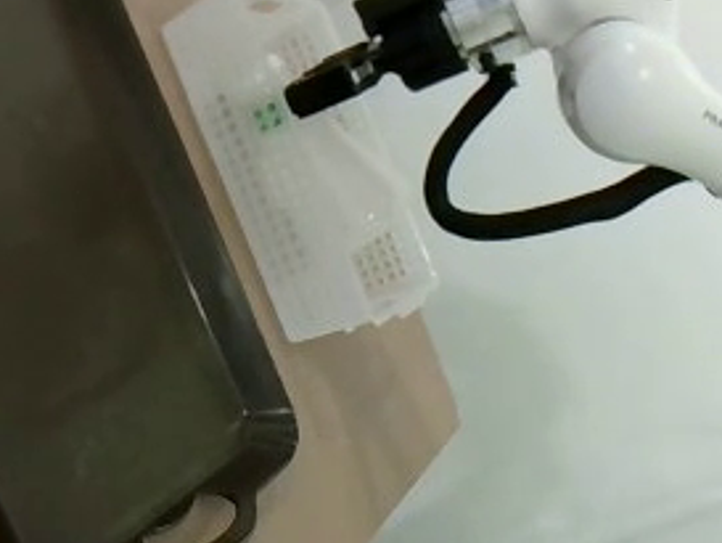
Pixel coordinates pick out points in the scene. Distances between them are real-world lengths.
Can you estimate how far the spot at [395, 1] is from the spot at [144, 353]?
A straight line from the spot at [144, 353] to the spot at [395, 1] would be 34 cm long.
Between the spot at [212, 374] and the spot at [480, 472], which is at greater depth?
Of the two, the spot at [212, 374] and the spot at [480, 472], the farther is the spot at [480, 472].
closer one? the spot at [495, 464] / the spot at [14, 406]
The nearer to the camera, of the spot at [495, 464] and the spot at [14, 406], is the spot at [14, 406].
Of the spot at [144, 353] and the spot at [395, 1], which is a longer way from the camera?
Comparing the spot at [144, 353] with the spot at [395, 1], the object at greater depth is the spot at [395, 1].
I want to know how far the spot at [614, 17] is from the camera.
The camera is separated from the spot at [614, 17] by 65 cm.
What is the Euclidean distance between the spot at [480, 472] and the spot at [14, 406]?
The direct distance between the spot at [480, 472] and the spot at [14, 406] works out to 150 cm.
